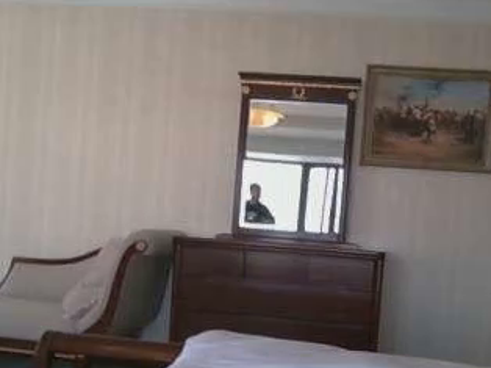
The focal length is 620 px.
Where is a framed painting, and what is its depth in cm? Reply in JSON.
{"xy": [429, 116], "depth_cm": 372.7}
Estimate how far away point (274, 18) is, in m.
3.78
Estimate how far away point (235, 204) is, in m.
3.81
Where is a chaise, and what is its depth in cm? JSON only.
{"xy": [105, 292], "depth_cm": 320.5}
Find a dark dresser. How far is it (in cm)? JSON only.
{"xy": [279, 288], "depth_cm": 337.3}
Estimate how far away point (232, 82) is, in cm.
382.4
